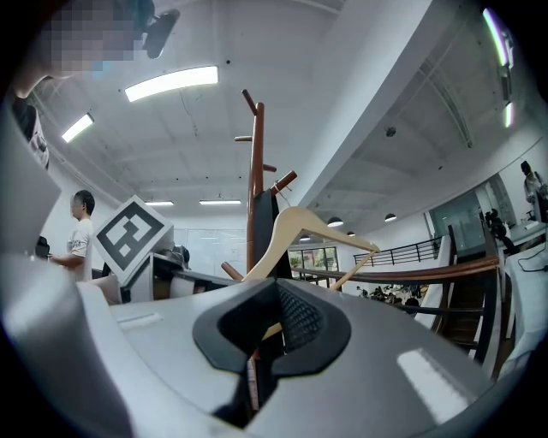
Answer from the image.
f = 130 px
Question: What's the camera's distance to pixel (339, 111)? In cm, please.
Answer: It's about 100.6 cm away.

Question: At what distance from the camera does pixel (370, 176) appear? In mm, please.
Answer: It's 3356 mm away.

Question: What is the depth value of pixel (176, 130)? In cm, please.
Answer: Roughly 199.4 cm from the viewpoint.

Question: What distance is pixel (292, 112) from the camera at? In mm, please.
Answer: Somewhere near 1950 mm.

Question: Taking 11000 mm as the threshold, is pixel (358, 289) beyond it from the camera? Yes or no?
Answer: No.

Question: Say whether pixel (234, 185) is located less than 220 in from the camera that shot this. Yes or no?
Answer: Yes.

